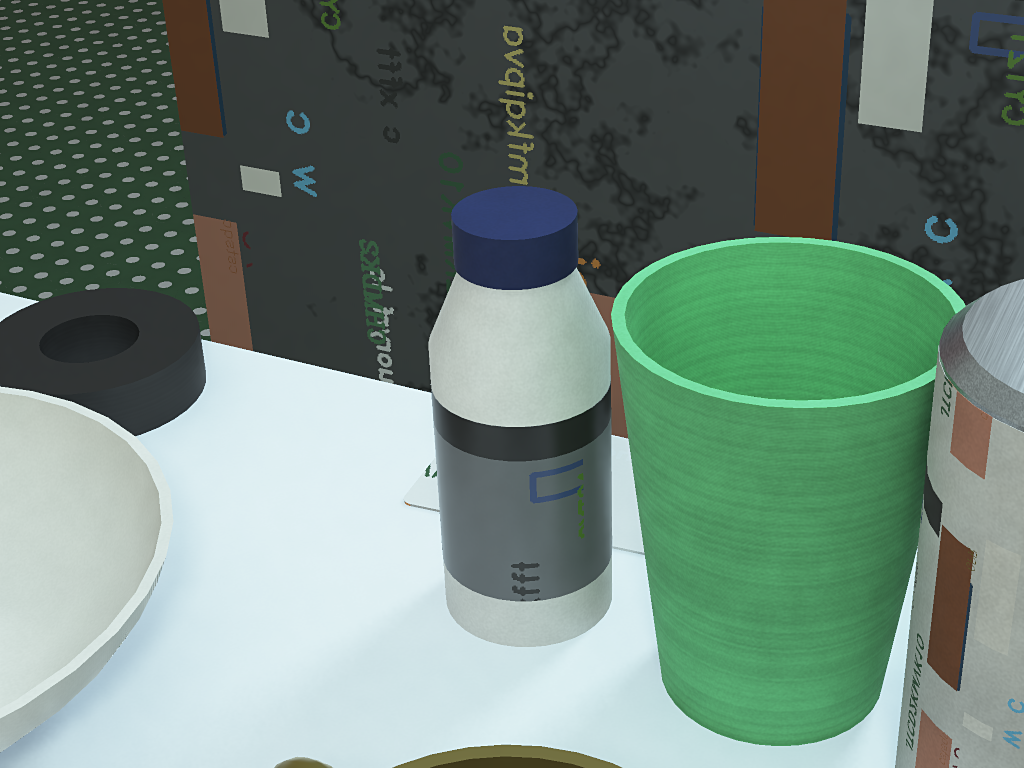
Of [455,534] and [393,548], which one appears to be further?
[393,548]

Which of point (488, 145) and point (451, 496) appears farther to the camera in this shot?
point (488, 145)

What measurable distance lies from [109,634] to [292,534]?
10.4 cm

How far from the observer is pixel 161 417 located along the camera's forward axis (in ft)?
1.800

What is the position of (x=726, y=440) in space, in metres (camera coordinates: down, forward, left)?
(0.012, 0.362, -0.045)

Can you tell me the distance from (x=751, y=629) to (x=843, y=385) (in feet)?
0.230

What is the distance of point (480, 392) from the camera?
1.353ft

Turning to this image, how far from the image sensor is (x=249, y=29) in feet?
3.104

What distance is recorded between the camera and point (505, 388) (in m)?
0.410

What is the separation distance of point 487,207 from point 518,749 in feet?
0.506

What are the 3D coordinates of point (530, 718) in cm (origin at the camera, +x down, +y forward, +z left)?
(8.2, 42.6, -0.5)

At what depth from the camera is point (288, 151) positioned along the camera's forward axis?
975 millimetres

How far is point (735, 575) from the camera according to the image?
384 mm

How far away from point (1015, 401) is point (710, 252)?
114mm

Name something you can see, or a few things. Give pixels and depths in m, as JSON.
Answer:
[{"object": "bottle", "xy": [522, 424], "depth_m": 0.415}]

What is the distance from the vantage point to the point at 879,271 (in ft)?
1.344

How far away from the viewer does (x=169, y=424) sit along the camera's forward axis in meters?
0.551

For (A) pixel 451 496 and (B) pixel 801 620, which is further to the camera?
(A) pixel 451 496
